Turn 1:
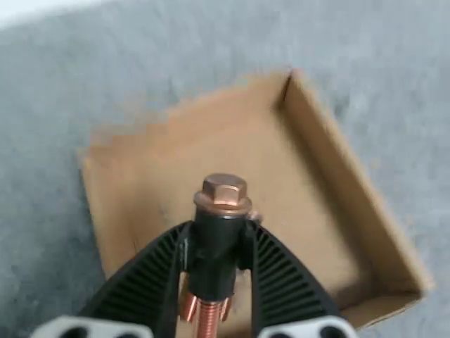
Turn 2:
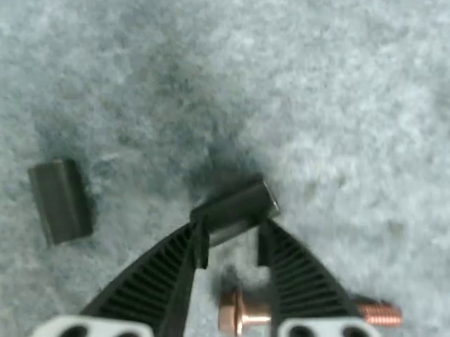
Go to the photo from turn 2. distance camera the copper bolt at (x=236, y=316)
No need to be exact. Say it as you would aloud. Twelve centimetres
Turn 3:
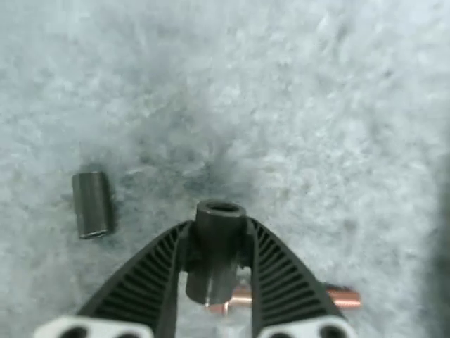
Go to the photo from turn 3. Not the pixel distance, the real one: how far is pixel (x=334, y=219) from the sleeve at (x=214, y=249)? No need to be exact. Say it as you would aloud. Eight centimetres
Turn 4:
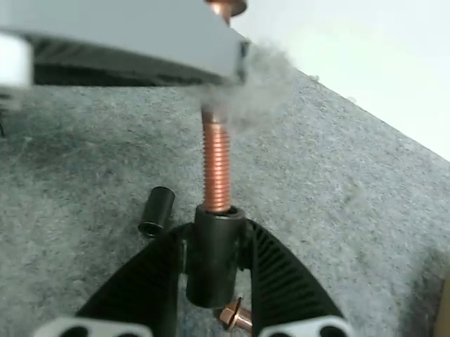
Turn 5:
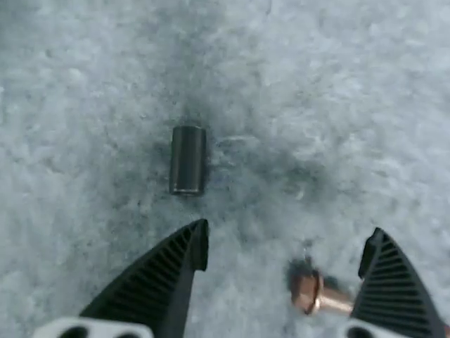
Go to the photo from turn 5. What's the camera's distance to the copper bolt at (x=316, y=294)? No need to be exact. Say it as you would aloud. Fourteen centimetres
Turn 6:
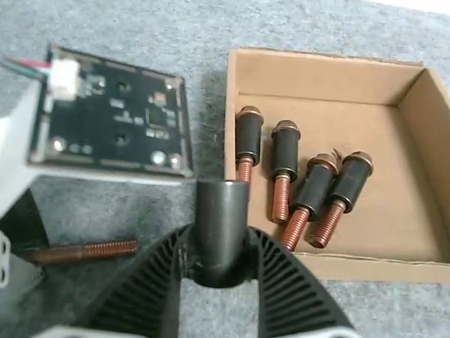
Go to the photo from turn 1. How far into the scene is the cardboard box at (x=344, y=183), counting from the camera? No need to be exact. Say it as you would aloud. Twenty-one centimetres
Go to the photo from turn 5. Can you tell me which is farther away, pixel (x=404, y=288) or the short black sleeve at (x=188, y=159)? The short black sleeve at (x=188, y=159)
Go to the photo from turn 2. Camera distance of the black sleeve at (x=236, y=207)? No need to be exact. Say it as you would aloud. Twelve centimetres
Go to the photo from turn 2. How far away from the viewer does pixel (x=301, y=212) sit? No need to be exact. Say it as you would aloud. Thirteen centimetres
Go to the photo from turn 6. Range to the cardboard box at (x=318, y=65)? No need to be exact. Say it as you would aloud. Twenty-five centimetres
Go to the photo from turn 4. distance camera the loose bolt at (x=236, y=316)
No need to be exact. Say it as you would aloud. Eighteen centimetres
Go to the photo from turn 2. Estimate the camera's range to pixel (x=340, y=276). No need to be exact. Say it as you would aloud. Thirteen centimetres
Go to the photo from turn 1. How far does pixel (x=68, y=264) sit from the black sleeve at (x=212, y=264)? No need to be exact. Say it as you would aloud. Fifteen centimetres
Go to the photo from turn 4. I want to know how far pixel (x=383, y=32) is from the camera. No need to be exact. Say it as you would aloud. Thirty-eight centimetres
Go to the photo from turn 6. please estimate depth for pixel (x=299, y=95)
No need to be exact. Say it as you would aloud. Twenty-seven centimetres
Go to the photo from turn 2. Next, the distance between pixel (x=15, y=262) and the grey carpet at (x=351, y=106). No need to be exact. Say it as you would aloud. Sixteen centimetres
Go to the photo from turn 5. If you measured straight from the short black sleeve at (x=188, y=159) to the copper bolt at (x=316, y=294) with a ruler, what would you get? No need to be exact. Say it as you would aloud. Nine centimetres
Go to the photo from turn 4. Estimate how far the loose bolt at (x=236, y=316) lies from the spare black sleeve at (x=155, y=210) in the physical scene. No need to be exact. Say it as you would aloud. Eight centimetres
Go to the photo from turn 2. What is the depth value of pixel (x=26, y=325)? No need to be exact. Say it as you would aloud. Fourteen centimetres
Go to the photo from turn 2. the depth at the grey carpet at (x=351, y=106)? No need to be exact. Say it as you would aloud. Thirteen centimetres
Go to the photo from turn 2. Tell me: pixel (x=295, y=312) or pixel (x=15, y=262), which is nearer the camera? Pixel (x=295, y=312)
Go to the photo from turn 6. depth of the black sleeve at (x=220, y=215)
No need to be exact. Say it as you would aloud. Eleven centimetres
